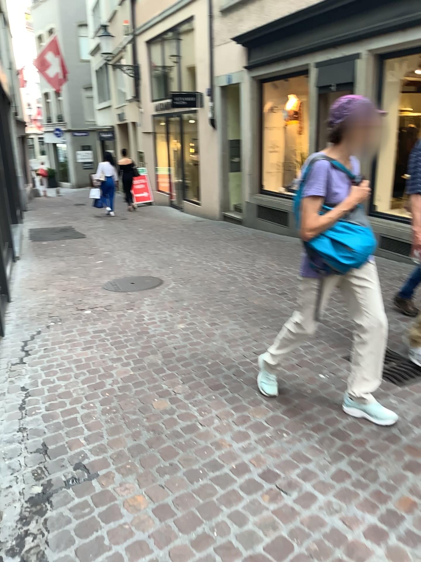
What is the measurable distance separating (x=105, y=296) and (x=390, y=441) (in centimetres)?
327

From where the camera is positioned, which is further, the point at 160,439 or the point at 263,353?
the point at 263,353

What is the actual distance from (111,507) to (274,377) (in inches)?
50.5

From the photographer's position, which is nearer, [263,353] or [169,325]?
[263,353]

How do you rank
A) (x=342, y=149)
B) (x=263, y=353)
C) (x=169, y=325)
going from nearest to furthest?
(x=342, y=149) < (x=263, y=353) < (x=169, y=325)

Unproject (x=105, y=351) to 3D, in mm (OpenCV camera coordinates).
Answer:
(-786, 575, 3521)

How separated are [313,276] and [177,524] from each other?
130cm

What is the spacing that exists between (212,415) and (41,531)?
1.06 meters

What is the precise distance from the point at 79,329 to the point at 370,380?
246 cm

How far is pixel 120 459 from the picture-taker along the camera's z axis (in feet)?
7.45

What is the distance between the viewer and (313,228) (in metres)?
2.27

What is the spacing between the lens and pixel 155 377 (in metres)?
3.08

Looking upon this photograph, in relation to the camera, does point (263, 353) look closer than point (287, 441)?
No

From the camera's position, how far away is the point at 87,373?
3.17 metres

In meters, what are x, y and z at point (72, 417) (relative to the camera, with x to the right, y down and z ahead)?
(-0.77, 0.80, 2.63)

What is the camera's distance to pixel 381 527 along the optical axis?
5.90ft

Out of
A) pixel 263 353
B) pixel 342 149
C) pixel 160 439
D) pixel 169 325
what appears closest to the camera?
pixel 342 149

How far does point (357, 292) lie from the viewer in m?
2.44

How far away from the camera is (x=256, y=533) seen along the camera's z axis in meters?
1.79

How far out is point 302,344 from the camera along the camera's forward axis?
348cm

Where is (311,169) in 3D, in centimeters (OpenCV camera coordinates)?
(49, -51, 227)

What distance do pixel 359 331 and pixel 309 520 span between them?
1.01 metres

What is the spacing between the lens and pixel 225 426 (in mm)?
2510
